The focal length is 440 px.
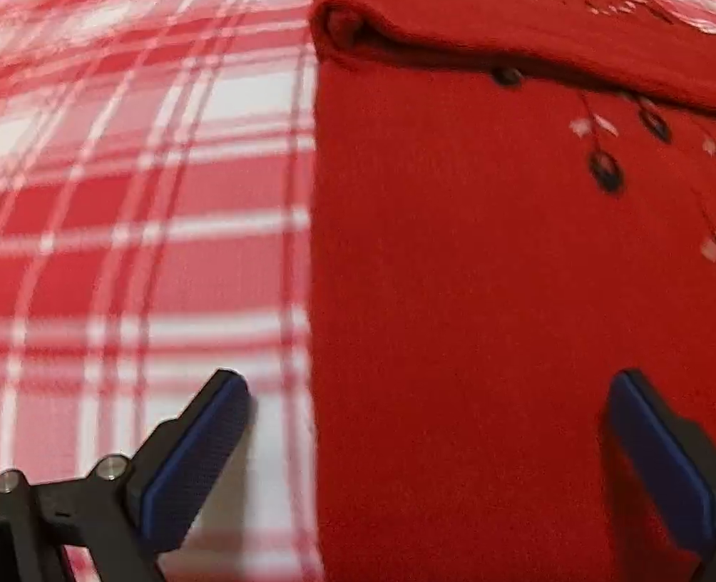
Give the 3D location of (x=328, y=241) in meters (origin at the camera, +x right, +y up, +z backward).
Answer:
(-0.010, 0.016, -0.143)

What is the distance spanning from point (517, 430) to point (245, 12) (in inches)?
11.24

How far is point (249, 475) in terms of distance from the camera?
10.8 cm

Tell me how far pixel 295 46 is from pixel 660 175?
0.20 meters

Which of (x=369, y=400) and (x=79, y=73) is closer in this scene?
(x=369, y=400)

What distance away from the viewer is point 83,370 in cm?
12.0

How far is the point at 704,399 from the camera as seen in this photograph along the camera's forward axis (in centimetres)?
10.8

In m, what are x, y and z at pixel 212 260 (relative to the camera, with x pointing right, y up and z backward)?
(-0.049, 0.009, -0.141)

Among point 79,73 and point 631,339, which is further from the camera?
point 79,73

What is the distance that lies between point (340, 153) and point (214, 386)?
0.332ft

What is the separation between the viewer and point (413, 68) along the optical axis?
193 mm

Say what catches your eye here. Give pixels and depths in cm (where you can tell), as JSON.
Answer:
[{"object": "thick band", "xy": [545, 48]}, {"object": "red-and-white plaid bedcover", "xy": [83, 190], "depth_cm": 15.8}, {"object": "red knitted sweater", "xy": [476, 225], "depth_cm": 14.4}]

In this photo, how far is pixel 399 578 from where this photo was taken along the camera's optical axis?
93 mm

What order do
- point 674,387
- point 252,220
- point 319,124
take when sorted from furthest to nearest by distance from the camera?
point 319,124 → point 252,220 → point 674,387

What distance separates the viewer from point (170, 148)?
0.558ft

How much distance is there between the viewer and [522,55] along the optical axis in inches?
7.44

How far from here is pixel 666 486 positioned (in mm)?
68

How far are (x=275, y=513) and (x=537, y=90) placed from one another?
0.695 ft
